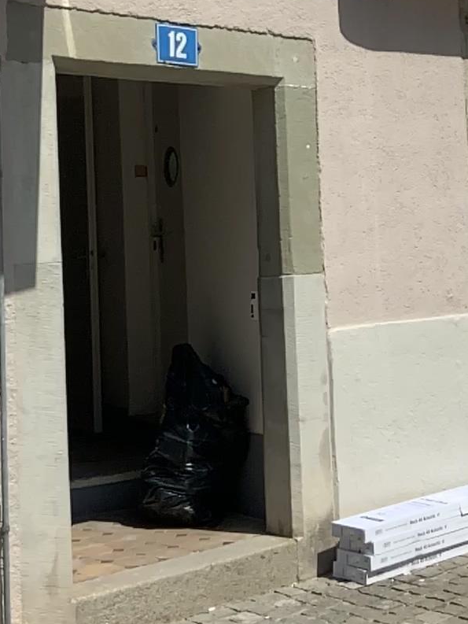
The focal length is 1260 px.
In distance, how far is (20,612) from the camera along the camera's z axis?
14.9ft

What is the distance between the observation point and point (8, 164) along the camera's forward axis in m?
4.48

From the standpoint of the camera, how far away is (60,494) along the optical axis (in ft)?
15.2

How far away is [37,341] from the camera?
455 centimetres
